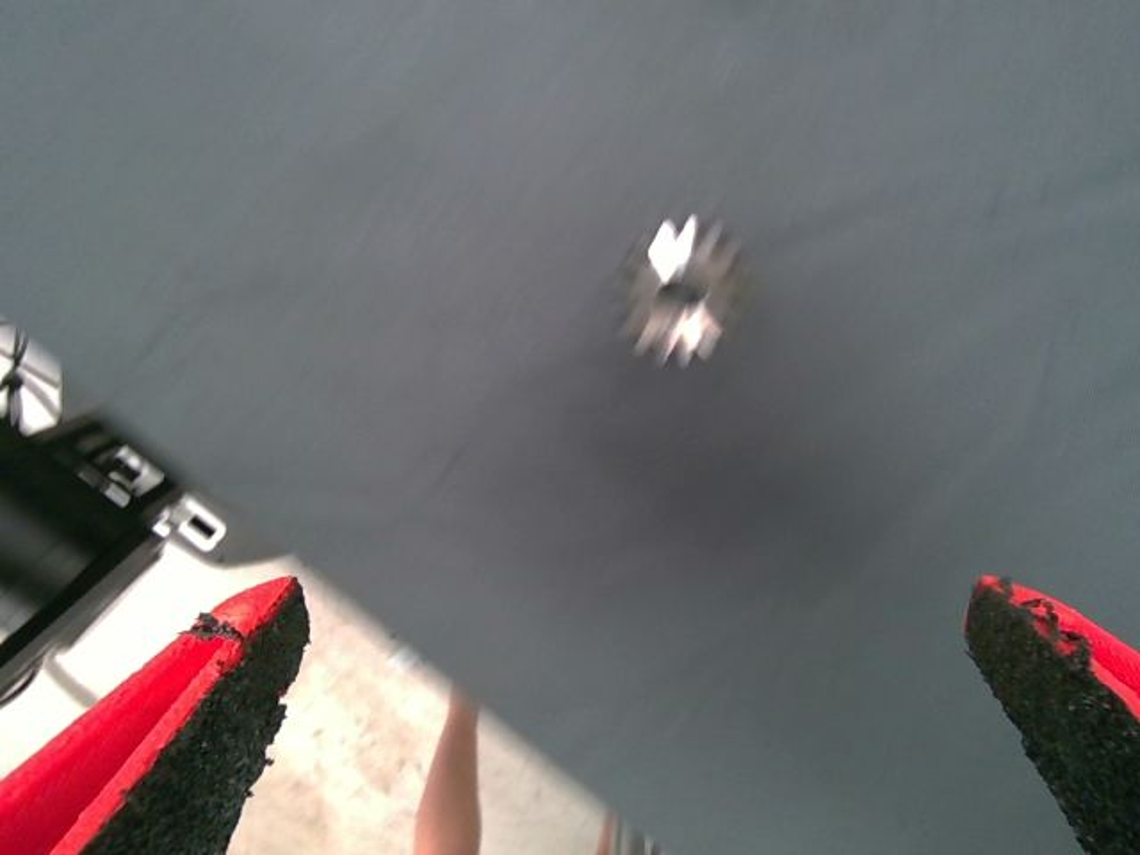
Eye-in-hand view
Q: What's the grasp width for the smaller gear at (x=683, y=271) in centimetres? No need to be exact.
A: 4cm
